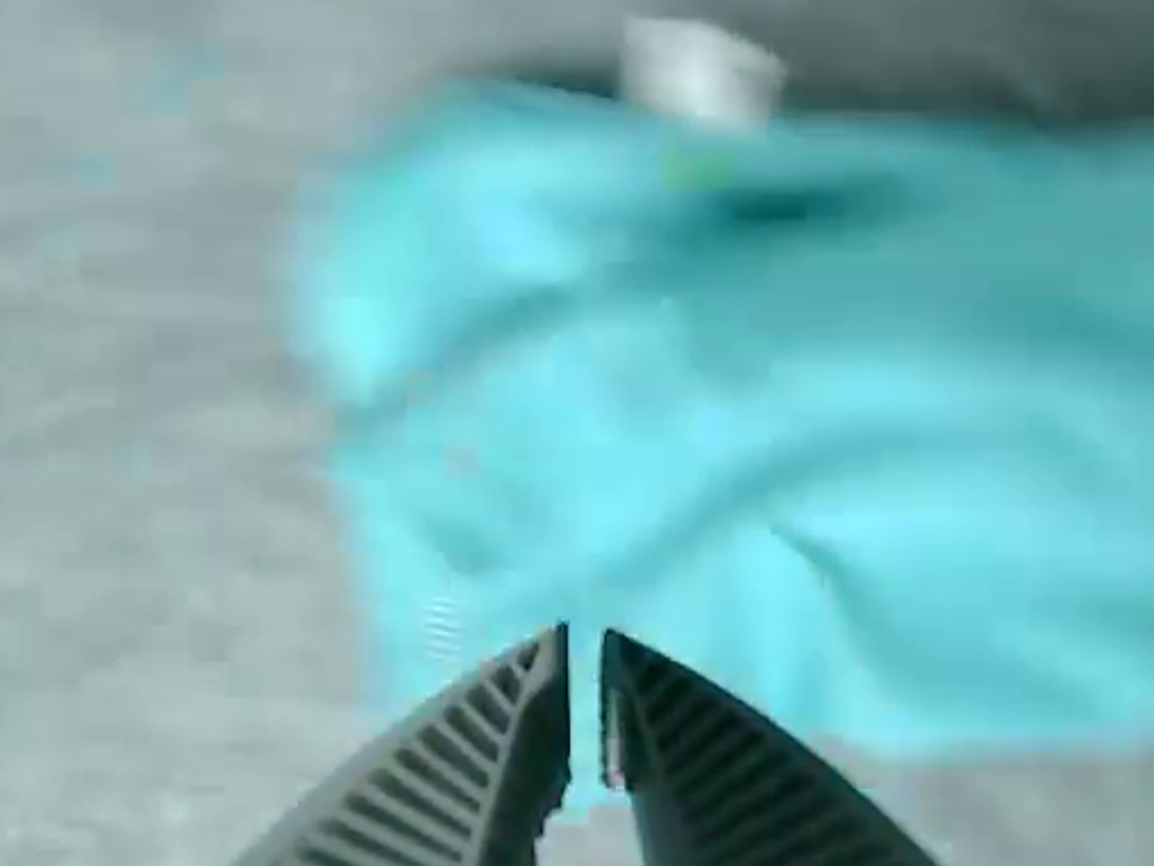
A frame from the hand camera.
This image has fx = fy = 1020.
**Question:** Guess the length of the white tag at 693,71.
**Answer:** 1.1 inches

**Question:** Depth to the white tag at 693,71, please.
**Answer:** 6.9 inches

